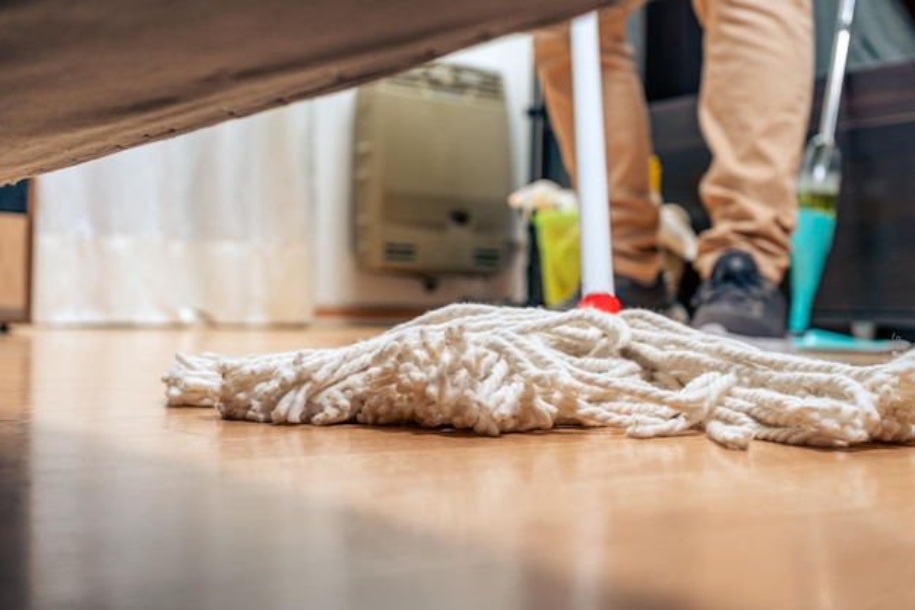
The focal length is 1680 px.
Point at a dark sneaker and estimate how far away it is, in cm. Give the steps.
Pixel: (740, 299)
Opposite edges: (706, 280), (784, 325)
Span in the image = √((784 − 706)² + (325 − 280)²) = 90 px
True span ≈ 12.2 cm
Distance = focal length × true span ÷ span in the image = 1680 × 12.2 ÷ 90 = 227.7 cm
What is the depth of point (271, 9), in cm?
150.3
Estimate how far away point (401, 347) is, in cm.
174.0
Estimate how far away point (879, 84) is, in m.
3.05
